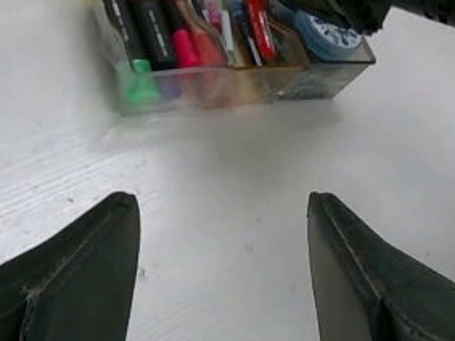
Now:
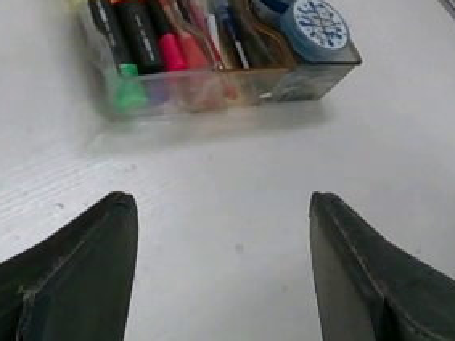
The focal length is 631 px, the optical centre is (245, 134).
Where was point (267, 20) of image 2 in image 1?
[281, 17]
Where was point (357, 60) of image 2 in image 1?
[371, 59]
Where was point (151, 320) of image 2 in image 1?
[160, 318]
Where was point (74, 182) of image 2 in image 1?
[85, 177]
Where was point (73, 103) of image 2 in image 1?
[84, 97]
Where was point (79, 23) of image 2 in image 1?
[92, 16]
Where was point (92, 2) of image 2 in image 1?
out of view
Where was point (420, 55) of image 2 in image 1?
[433, 55]
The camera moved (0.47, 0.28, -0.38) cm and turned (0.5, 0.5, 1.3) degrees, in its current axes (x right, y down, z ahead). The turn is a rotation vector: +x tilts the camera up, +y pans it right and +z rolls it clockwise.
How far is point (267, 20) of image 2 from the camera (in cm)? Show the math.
Same point in image 1: (281, 17)
Lens distortion: small
With the camera's turn undone = (281, 17) rotated by (-0.5, -0.5, -1.3) degrees = (273, 22)
Shift in x = 273 − 267 = 6 px, too small to triangulate
Estimated depth ≈ 57.7 cm
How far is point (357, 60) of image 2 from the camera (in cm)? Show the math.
Same point in image 1: (371, 59)
Lens distortion: small
With the camera's turn undone = (371, 59) rotated by (-0.5, -0.5, -1.3) degrees = (363, 62)
Shift in x = 363 − 357 = 6 px, too small to triangulate
Estimated depth ≈ 57.3 cm
